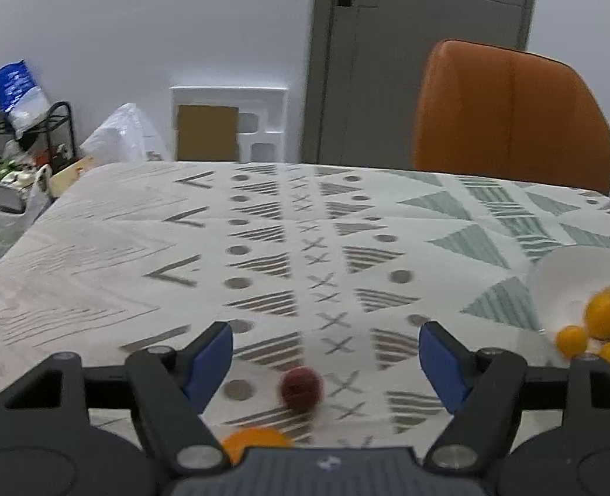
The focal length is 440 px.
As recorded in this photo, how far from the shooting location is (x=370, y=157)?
1.77 metres

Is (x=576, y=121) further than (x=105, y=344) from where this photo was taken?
Yes

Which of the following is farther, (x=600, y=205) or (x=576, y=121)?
(x=576, y=121)

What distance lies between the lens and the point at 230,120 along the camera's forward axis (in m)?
1.62

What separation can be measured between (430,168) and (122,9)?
1.41 meters

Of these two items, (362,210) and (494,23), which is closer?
(362,210)

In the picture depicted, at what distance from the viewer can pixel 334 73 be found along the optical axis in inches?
62.20

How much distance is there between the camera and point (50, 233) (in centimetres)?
36.1

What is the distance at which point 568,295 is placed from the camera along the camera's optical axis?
1.000ft

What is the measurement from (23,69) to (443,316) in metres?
1.90

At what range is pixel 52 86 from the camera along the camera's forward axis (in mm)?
1538

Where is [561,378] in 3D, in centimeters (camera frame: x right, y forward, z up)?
(5.7, 8.3, -3.0)

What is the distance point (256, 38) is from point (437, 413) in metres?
1.57

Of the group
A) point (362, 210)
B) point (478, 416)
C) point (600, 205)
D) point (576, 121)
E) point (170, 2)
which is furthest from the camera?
point (170, 2)

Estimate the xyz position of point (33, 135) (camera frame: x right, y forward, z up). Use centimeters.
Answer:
(-114.6, 152.5, 45.1)

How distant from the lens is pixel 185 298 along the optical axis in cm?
30.0

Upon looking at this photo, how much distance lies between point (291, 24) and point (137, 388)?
1.64 m

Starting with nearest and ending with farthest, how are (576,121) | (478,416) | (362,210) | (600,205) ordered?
(478,416) → (362,210) → (600,205) → (576,121)

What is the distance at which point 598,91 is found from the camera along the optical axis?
1091 mm

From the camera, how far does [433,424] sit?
228 mm

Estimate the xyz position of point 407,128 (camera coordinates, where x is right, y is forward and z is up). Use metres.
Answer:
(0.416, 1.699, 0.488)

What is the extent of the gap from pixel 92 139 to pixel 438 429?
1.60 m

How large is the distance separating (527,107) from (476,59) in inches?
5.84
